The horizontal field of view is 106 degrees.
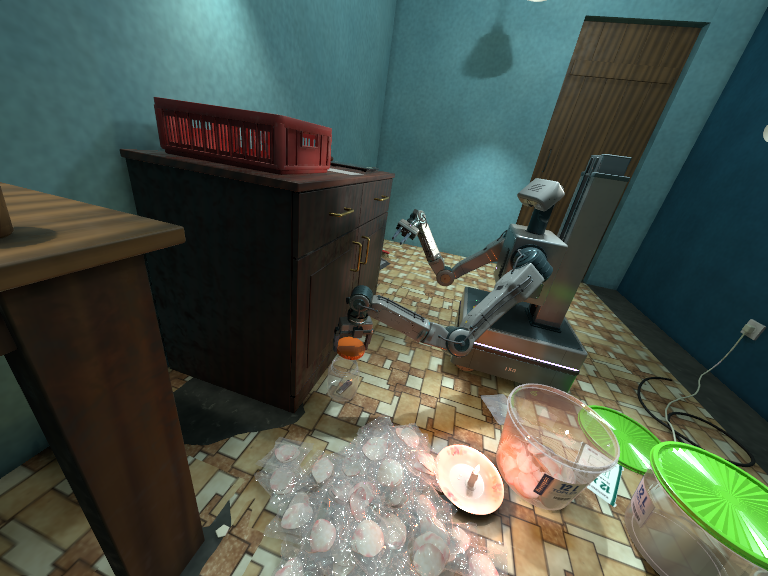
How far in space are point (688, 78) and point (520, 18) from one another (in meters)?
1.31

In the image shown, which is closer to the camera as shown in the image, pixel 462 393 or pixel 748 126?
pixel 462 393

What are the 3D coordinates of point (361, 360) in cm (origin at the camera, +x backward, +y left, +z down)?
(-134.3, 10.4, 33.4)

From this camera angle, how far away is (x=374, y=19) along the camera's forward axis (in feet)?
6.99

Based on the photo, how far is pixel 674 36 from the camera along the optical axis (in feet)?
7.01

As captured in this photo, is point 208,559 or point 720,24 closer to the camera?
point 208,559

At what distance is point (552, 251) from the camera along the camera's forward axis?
1139mm

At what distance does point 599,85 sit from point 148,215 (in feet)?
10.43

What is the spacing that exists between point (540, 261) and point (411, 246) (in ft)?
7.08

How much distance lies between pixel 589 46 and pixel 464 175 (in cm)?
127.1

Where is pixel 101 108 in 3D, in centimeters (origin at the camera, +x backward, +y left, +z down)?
(-75.0, 72.6, -46.1)

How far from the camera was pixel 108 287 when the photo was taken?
0.35 meters

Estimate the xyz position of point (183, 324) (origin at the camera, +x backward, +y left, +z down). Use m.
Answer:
(-1.015, 0.698, 0.127)

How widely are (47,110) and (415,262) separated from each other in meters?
2.30

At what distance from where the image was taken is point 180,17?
87.7 centimetres

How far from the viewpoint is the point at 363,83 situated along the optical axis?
2.21 meters

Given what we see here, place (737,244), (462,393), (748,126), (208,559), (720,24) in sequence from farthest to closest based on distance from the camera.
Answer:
1. (720,24)
2. (748,126)
3. (737,244)
4. (462,393)
5. (208,559)

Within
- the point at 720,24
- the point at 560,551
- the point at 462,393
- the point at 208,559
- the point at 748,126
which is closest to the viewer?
the point at 208,559

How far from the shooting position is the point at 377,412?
3.574ft

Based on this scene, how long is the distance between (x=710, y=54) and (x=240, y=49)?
3116 mm

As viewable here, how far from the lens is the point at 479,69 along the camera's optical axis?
246.1 cm

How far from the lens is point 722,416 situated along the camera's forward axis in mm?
1351

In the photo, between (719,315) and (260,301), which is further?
(719,315)
